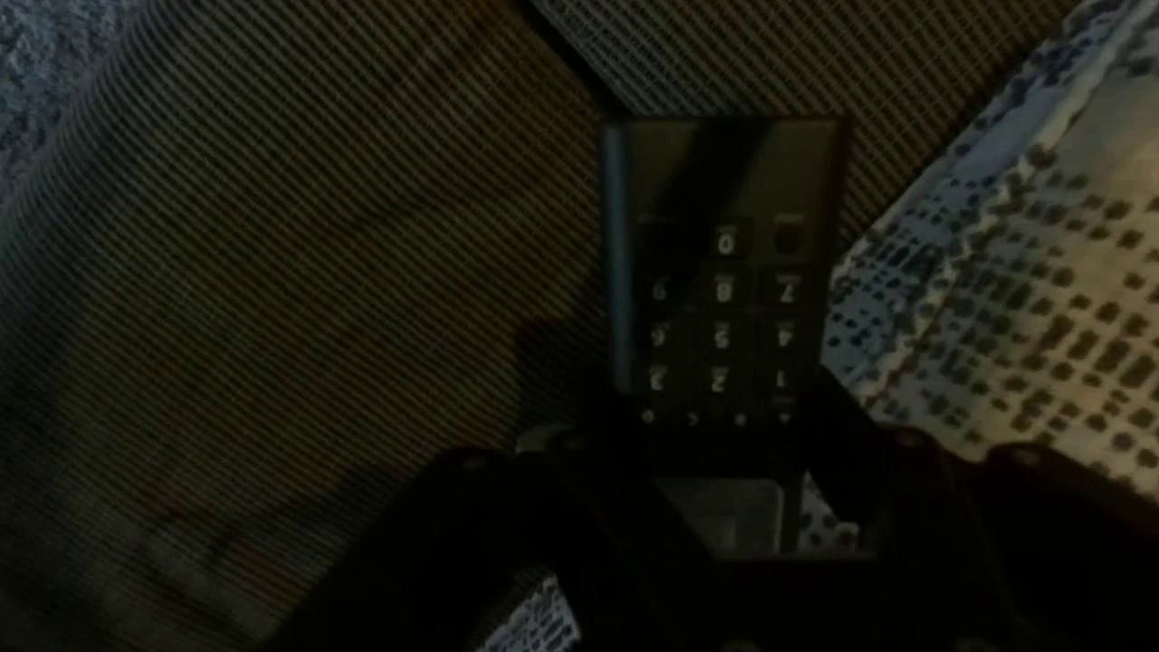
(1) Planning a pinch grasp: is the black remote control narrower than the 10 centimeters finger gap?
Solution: Yes
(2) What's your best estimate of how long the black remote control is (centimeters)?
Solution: 6.5 centimeters
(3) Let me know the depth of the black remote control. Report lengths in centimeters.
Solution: 12.8 centimeters
